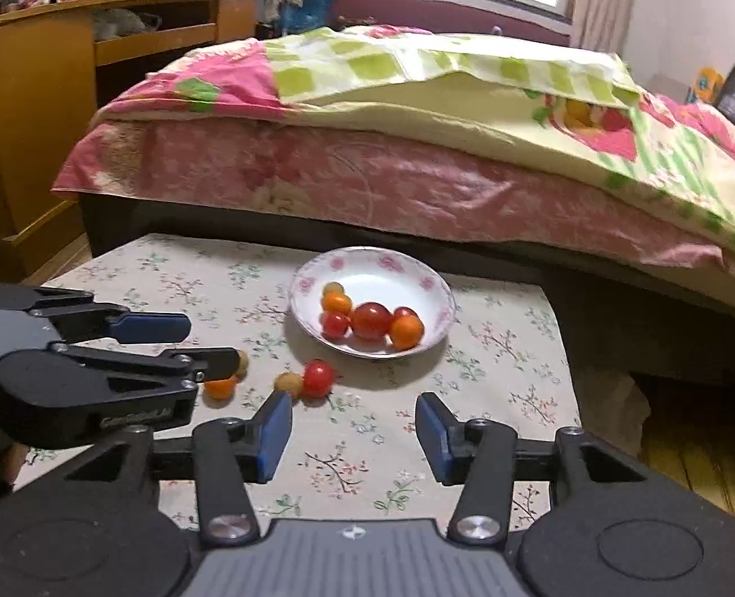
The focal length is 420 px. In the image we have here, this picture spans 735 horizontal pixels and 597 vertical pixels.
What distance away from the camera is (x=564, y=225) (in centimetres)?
47.5

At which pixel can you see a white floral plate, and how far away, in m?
(435, 287), 0.479 m

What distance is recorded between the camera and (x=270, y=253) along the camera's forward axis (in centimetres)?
53.5

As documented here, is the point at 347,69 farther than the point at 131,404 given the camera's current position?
Yes

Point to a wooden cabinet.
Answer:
(8, 108)

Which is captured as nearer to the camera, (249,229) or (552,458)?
(552,458)

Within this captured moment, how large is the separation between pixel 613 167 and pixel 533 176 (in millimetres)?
111

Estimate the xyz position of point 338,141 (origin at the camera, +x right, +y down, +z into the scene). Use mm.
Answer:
(-34, -187, 483)

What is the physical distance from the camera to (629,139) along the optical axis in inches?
23.67

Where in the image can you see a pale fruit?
(243, 362)

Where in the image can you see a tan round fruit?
[287, 383]

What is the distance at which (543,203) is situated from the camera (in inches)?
18.49

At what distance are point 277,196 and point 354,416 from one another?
0.940 feet

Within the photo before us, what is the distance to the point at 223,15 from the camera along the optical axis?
47.87 inches

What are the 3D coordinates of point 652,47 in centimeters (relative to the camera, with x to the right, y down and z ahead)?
(176.6, -153.7, 182.2)

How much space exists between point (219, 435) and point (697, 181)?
765 millimetres

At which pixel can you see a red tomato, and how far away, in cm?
(318, 379), 36.9 cm

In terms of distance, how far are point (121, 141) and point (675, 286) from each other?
815 mm

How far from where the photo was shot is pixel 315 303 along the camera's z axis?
1.510ft

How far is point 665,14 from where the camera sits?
161.8 centimetres

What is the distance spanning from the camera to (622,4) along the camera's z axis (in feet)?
5.77

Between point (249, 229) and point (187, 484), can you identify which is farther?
point (249, 229)

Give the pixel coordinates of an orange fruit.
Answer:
(220, 387)
